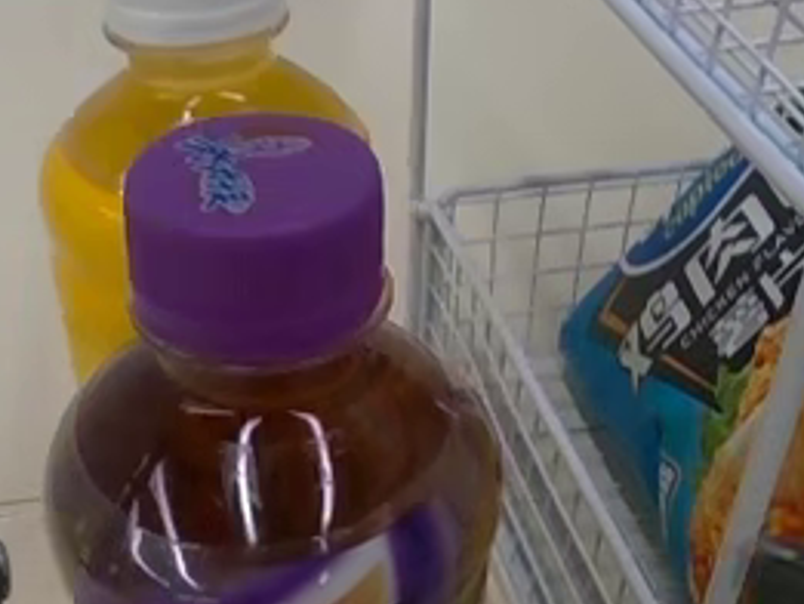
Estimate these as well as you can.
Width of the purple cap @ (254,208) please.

Approx. 2.8 cm.

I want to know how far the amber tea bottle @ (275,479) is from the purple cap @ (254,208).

Approx. 3.1 cm.

